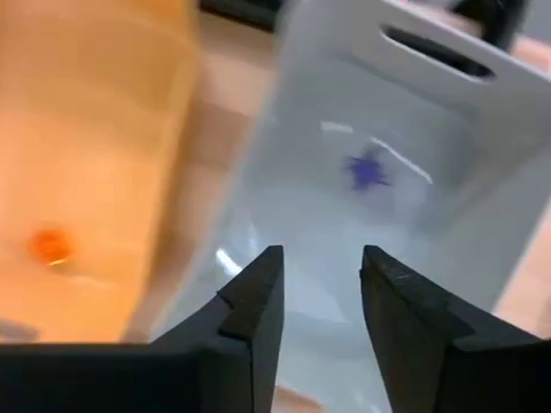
Q1. Farther one, the grey plastic bin at column 527, row 149 or the point at column 242, row 65?
A1. the point at column 242, row 65

Q2. Check if the point at column 32, row 256 is closer to camera than the point at column 519, row 210. True or false?
A2. false

Q3. In three-dimensional space, how far apart are the grey plastic bin at column 527, row 149 and the point at column 119, row 141? Measure in inches.
A3. 9.3in

Q4. What distance separates the point at column 150, row 185 from the camera? Measure in inches.
A4. 9.6in

Q5. how far is it the point at column 30, row 30 to the point at column 150, row 185
Measure in inches.
A5. 4.7in

Q6. camera to the point at column 30, row 30 distance pls
Measure in inches.
A6. 9.2in

Q7. Depth reading at the point at column 247, row 90? Measure in inches.
A7. 9.3in

